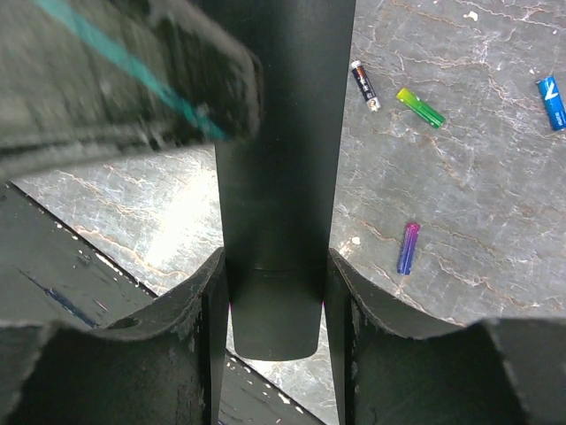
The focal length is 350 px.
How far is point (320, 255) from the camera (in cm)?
12.7
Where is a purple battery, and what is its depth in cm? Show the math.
Position in the image: (411, 232)
Edges: (402, 274), (414, 223)
Span in pixels = √((414 − 402)² + (274 − 223)²) = 52 px
Actual span ≈ 4.3 cm
Depth = focal length × actual span ÷ span in pixels = 350 × 4.3 ÷ 52 = 28.9 cm
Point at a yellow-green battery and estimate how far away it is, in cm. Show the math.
Position in the image: (419, 106)
Edges: (400, 91), (441, 124)
Span in pixels = √((441 − 400)² + (124 − 91)²) = 53 px
Actual span ≈ 4.2 cm
Depth = focal length × actual span ÷ span in pixels = 350 × 4.2 ÷ 53 = 27.7 cm
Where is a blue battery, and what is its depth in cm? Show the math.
Position in the image: (546, 84)
Edges: (545, 78), (562, 129)
Span in pixels = √((562 − 545)² + (129 − 78)²) = 54 px
Actual span ≈ 4.1 cm
Depth = focal length × actual span ÷ span in pixels = 350 × 4.1 ÷ 54 = 26.6 cm
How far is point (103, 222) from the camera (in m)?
0.318
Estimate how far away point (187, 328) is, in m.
0.072
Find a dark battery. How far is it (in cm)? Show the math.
Position in the image: (368, 93)
Edges: (353, 61), (376, 110)
Span in pixels = √((376 − 353)² + (110 − 61)²) = 54 px
Actual span ≈ 4.3 cm
Depth = focal length × actual span ÷ span in pixels = 350 × 4.3 ÷ 54 = 27.9 cm
